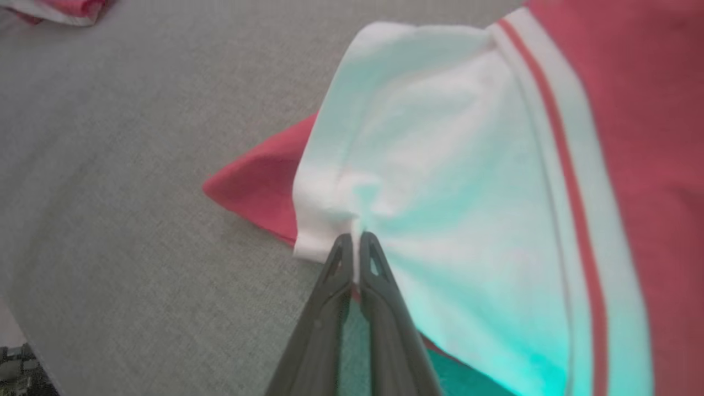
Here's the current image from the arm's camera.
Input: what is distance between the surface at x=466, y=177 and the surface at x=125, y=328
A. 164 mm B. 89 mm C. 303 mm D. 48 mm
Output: A.
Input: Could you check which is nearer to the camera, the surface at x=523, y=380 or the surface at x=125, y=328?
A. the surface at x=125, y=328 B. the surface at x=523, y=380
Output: B.
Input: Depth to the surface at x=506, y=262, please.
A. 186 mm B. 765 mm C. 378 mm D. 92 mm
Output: D.
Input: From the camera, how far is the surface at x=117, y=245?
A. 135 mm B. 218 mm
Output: A.
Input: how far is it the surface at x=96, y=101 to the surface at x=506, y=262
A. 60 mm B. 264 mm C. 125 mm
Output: B.
